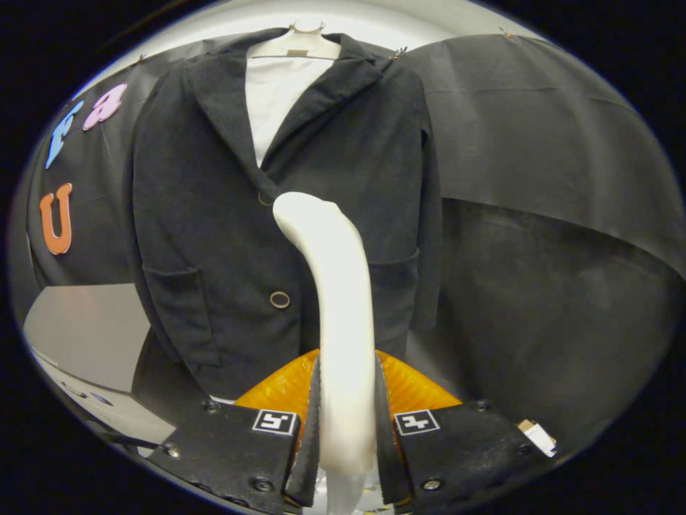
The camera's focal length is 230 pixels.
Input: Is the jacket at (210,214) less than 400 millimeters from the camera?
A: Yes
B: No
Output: A
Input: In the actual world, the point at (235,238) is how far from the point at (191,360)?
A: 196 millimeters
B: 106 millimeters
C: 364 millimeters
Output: A
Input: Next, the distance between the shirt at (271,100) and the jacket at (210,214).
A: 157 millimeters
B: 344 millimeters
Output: A
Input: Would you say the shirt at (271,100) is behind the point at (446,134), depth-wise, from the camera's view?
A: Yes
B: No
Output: B
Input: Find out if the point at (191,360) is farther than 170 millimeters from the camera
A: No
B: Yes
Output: B
